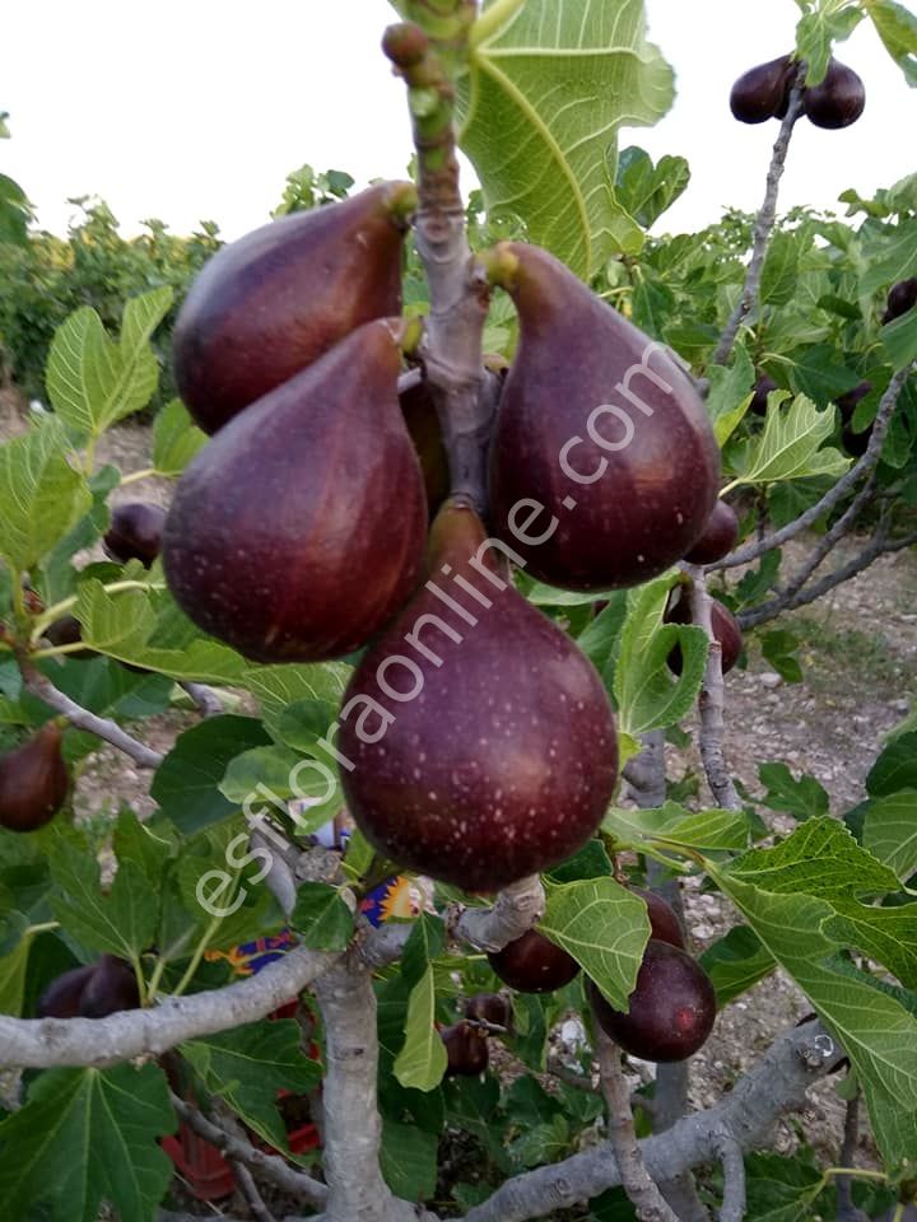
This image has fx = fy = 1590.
* **estimated depth of the cluster of figs at pixel (817, 99):** 979 millimeters
* **camera range to the fig stem at pixel (764, 223):** 828 millimeters
* **camera proximity the spot at (41, 509) vs the spot at (613, 451):** the spot at (613, 451)
* **the spot at (520, 968) or the spot at (576, 400) in front:** the spot at (576, 400)
* **range the cluster of figs at pixel (817, 99) to the fig stem at pixel (764, 223):** 198 millimeters
* **distance between the spot at (41, 509) and the spot at (613, 451):** 237 millimeters
